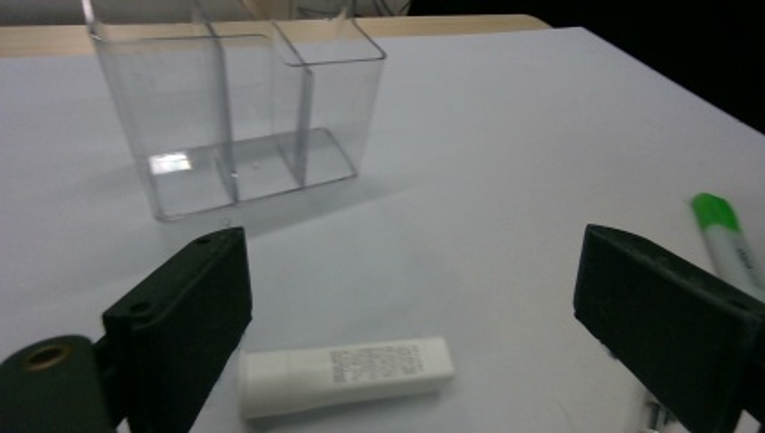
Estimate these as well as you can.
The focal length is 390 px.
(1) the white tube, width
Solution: 2.2 centimetres
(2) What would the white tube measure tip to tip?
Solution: 8.7 centimetres
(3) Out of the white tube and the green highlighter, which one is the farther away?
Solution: the green highlighter
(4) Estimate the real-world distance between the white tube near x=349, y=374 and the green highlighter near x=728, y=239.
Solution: 29.7 centimetres
